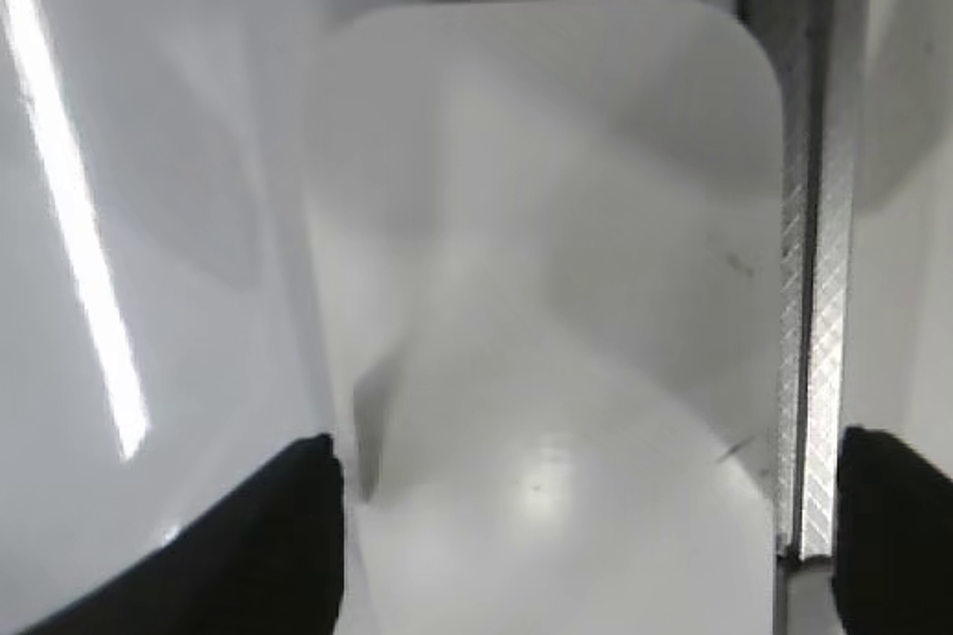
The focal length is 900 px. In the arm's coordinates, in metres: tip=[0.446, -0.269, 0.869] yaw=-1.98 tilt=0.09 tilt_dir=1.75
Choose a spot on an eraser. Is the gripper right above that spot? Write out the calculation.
Eraser: pixel (552, 392)
Going straight down, the gripper lands at: (585, 475)
Offset right in the image ≈ -0.005 m
Offset up in the image ≈ 0.012 m
Image right, in the arm's axes = (cos(yaw), sin(yaw)) = (cos(-1.98), sin(-1.98)) = (-0.398, -0.917)
Image up, in the arm's axes = (-sin(yaw), cos(yaw)) = (0.917, -0.398)
Move = offset right × image right + offset up × image up = -0.005 × (-0.398, -0.917) + 0.012 × (0.917, -0.398) = (0.013, 0.000) m
Target = tip + move = (0.446, -0.269) + (0.013, 0.000) = (0.459, -0.269) m
Distance to move = √(0.013² + 0.000²) = 0.013 m
Lined up (within 0.02 m)? 0.013 < 0.02, so yes
